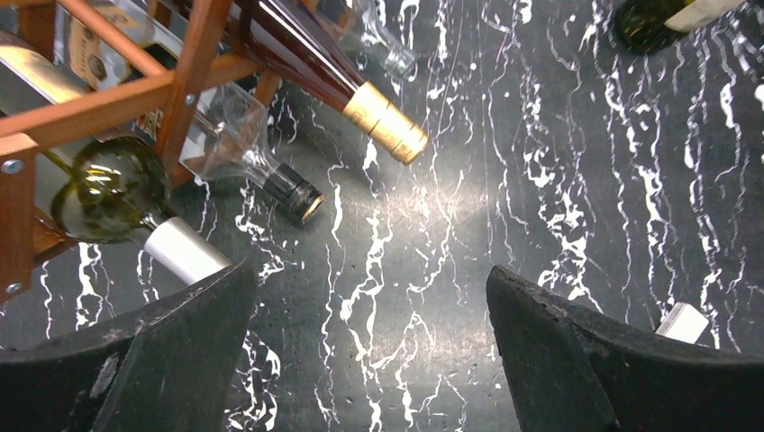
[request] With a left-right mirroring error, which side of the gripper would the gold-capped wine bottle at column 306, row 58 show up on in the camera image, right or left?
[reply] right
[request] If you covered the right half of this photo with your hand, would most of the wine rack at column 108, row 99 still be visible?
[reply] yes
